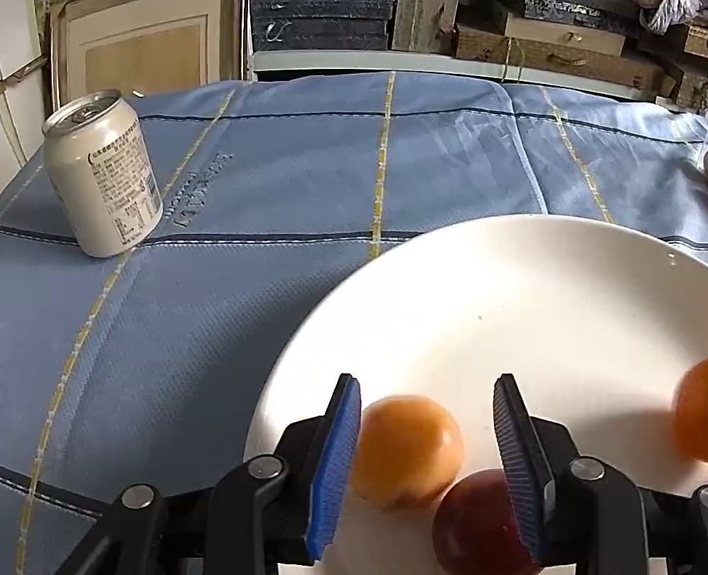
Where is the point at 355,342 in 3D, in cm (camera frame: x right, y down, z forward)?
(0.0, 2.2, 17.4)

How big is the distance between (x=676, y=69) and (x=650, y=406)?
1.24m

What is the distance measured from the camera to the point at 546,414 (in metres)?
0.17

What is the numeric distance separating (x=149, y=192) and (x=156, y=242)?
0.102 ft

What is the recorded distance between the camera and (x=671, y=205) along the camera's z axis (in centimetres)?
26.8

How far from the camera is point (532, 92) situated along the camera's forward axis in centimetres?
37.8

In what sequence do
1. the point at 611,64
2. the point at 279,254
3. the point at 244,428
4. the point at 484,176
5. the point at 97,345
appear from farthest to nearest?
the point at 611,64 → the point at 484,176 → the point at 279,254 → the point at 97,345 → the point at 244,428

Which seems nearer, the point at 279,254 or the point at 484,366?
the point at 484,366

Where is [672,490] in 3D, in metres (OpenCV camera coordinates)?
(0.128, 0.088, 0.132)

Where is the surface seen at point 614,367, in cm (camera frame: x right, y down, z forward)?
(12.0, 3.9, 17.6)

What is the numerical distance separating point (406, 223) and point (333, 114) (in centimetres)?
16.0

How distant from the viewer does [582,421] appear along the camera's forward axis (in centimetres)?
16.0

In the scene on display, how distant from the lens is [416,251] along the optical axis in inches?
7.62

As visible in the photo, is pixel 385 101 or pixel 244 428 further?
pixel 385 101

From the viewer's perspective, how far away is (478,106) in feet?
1.18

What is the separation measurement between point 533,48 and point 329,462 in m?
1.20

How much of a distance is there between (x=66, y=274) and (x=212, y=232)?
105 millimetres

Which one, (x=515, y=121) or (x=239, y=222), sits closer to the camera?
(x=239, y=222)

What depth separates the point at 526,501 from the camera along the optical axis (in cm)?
7.4

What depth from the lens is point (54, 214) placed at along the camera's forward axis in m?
0.28

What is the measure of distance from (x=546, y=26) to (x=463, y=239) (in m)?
1.06

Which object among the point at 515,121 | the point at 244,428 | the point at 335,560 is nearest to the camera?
the point at 335,560

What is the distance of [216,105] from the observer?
1.267ft
